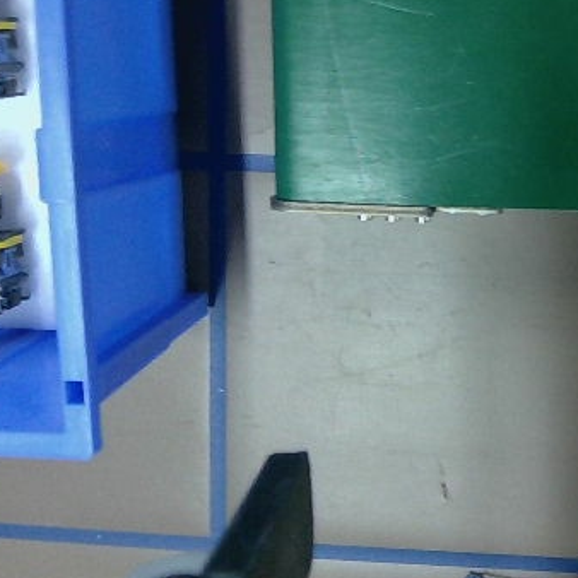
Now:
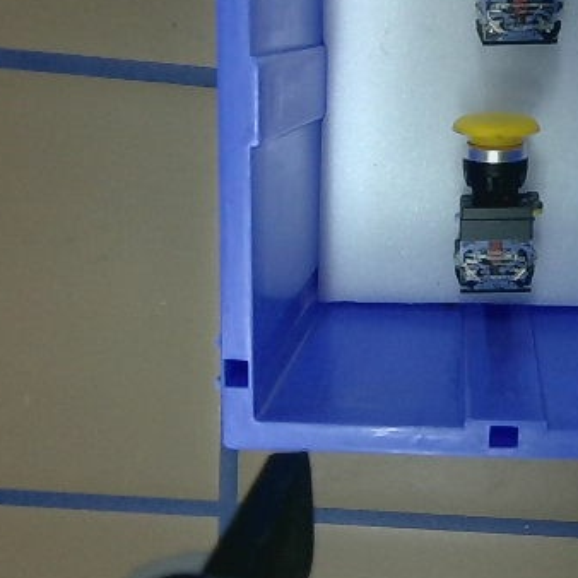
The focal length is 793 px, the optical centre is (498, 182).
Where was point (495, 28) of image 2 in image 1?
out of view
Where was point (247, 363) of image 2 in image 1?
out of view
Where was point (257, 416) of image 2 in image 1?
out of view
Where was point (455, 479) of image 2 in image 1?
[33, 489]
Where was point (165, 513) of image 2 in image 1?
out of view
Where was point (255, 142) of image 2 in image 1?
out of view
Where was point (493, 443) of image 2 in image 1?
out of view
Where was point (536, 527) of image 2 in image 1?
[110, 534]
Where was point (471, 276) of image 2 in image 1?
out of view
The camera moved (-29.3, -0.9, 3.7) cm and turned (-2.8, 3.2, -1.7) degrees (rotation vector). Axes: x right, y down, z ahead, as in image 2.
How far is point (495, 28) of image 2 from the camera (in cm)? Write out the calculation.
Same point in image 1: out of view, so can't triangulate
Depth ≈ 33.4 cm
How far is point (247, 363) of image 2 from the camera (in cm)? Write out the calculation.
Same point in image 1: out of view, so can't triangulate
Depth ≈ 27.9 cm
